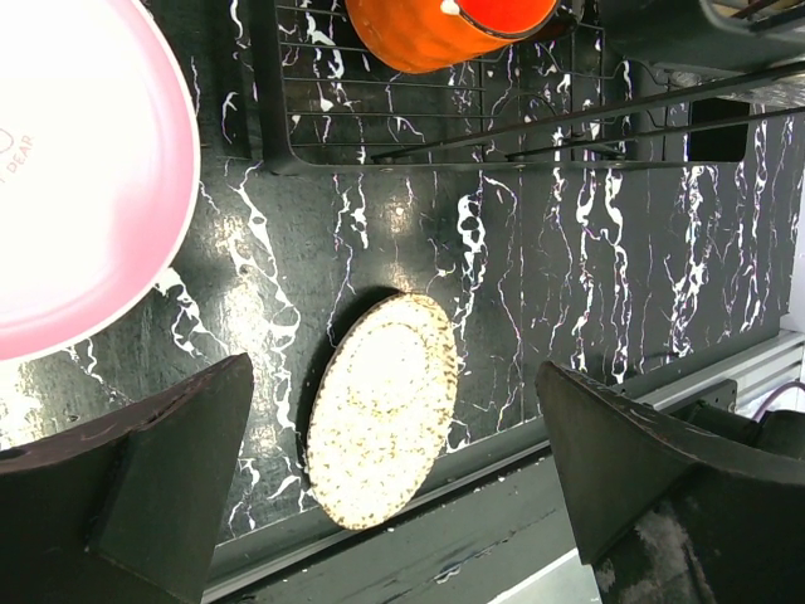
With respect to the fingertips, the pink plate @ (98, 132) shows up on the left side of the frame.
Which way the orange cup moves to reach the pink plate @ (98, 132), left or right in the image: left.
